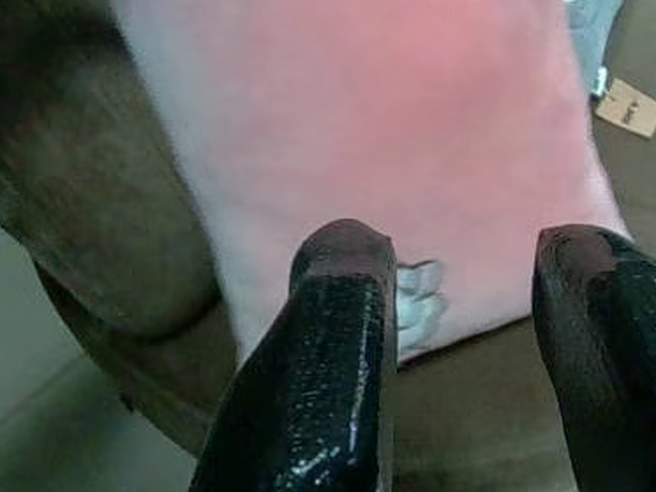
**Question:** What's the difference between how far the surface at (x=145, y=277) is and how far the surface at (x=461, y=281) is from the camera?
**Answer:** 8 cm

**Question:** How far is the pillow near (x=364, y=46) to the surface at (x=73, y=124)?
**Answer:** 18 cm

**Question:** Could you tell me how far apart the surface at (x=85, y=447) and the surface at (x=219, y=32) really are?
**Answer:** 70 cm

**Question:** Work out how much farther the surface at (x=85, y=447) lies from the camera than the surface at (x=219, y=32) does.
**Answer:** 58 cm

